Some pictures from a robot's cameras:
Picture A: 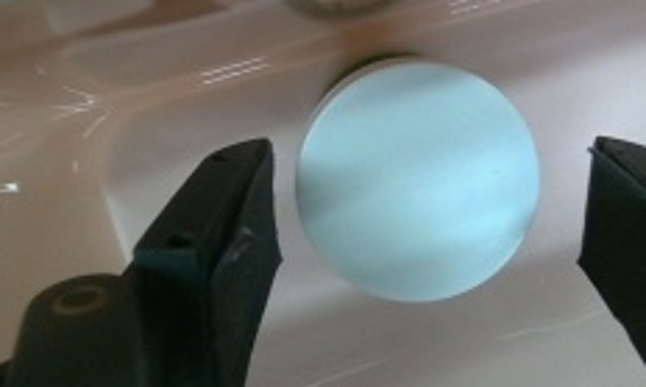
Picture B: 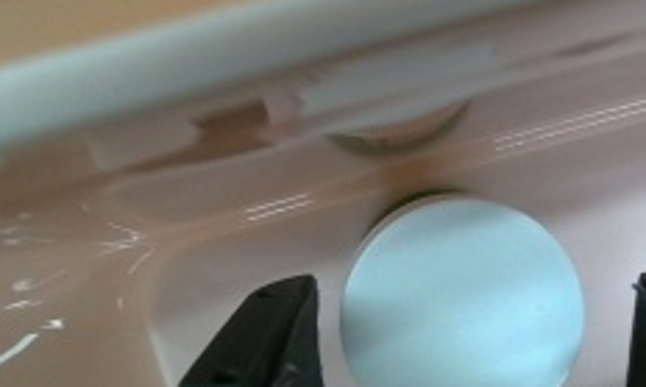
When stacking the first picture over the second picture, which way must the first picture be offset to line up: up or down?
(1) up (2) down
2
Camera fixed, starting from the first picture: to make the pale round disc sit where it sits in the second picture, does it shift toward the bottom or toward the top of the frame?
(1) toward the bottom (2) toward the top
1
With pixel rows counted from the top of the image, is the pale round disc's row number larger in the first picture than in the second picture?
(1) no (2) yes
1
